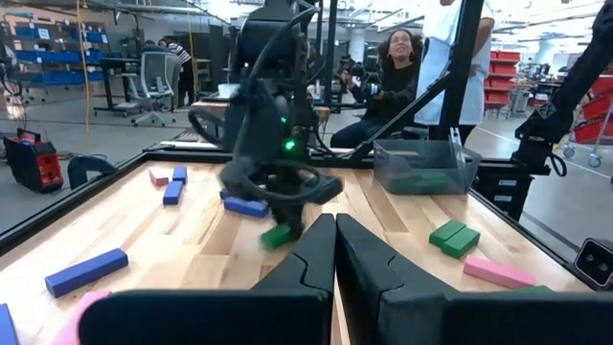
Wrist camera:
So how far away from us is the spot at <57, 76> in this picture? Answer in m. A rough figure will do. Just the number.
4.35

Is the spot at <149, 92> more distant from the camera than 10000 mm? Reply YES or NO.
NO

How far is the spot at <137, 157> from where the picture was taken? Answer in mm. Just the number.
713

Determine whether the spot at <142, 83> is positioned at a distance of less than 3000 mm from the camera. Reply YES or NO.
NO

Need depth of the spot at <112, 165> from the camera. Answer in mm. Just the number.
618

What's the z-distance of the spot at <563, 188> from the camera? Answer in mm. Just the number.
3204

